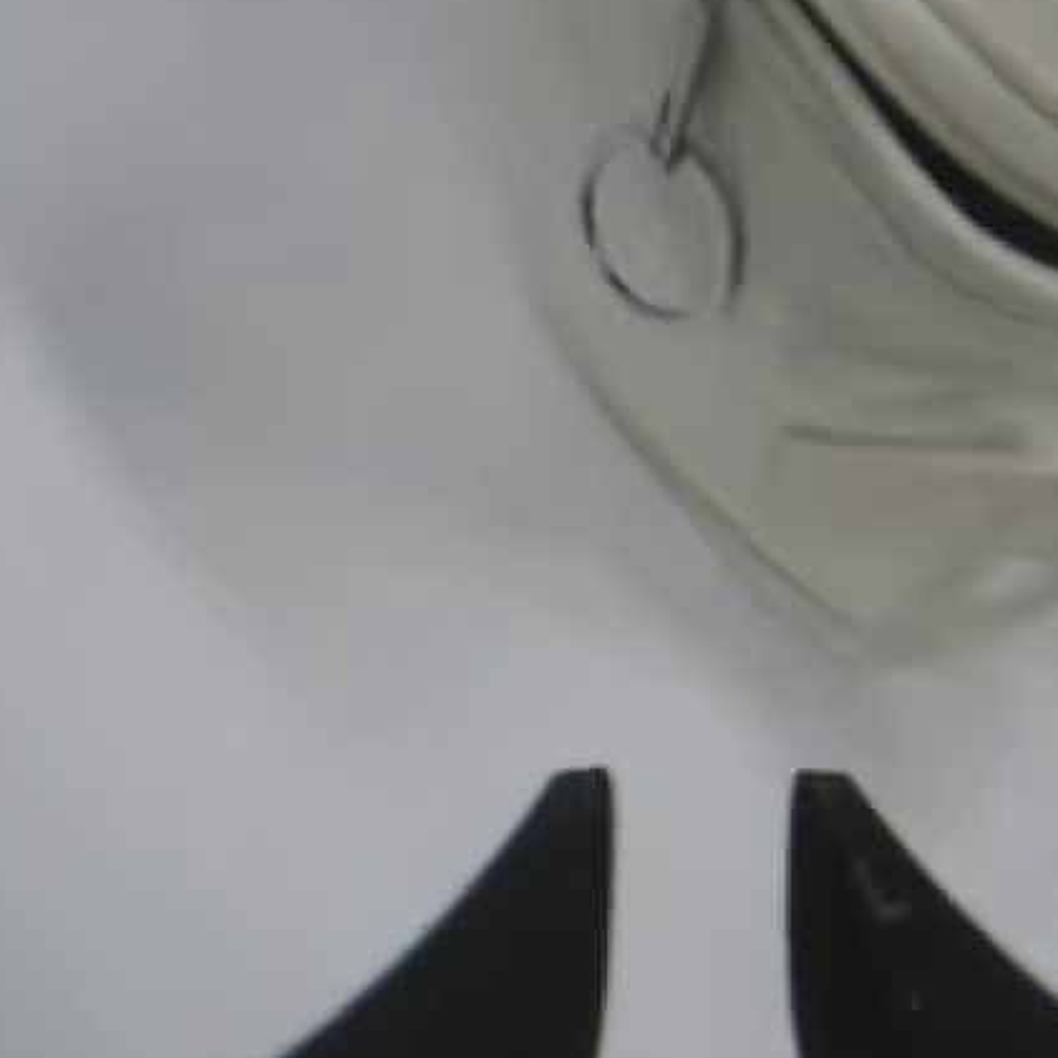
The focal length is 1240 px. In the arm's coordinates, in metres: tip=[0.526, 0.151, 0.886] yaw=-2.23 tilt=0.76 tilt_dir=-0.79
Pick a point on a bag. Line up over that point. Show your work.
Bag: at (1018, 290)
Going straight down, the gripper lands at: (605, 960)
Offset right in the image ≈ 0.041 m
Offset up in the image ≈ 0.074 m
Image right, in the arm's axes = (cos(yaw), sin(yaw)) = (cos(-2.23), sin(-2.23)) = (-0.612, -0.790)
Image up, in the arm's axes = (-sin(yaw), cos(yaw)) = (0.790, -0.612)
Move = offset right * image right + offset up * image up = 0.041 * (-0.612, -0.790) + 0.074 * (0.790, -0.612) = (0.033, -0.078) m
Goal = tip + move = (0.526, 0.151) + (0.033, -0.078) = (0.559, 0.073) m
Distance to move = sqrt(0.033^2 + (-0.078)^2) = 0.085 m
Lined up before moving (within 0.02 m)? 0.085 >= 0.02, so no
